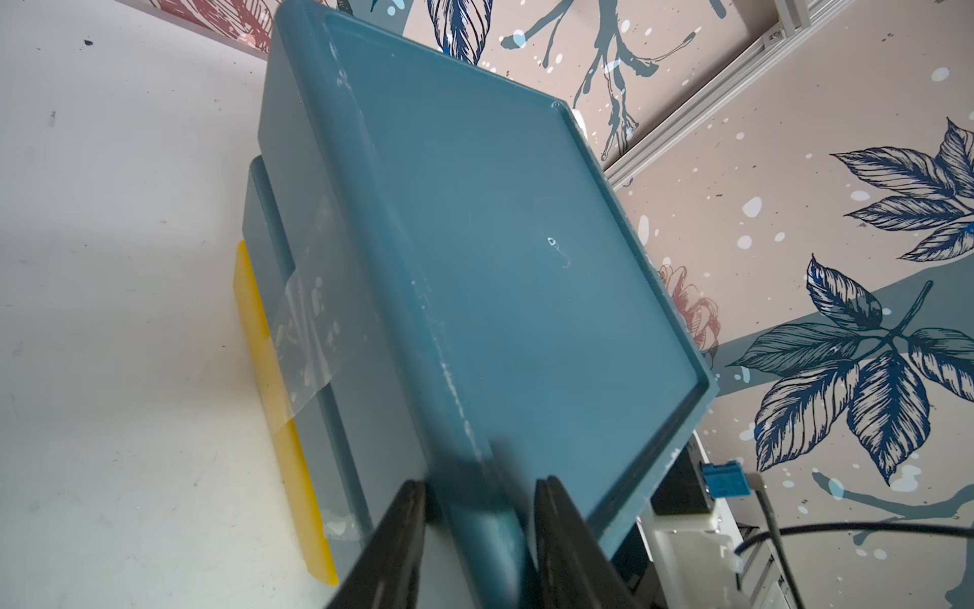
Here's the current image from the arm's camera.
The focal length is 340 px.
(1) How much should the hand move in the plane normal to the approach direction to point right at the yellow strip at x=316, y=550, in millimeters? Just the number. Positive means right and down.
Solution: [-106, 145]
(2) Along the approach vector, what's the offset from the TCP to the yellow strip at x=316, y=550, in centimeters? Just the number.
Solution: 6.4
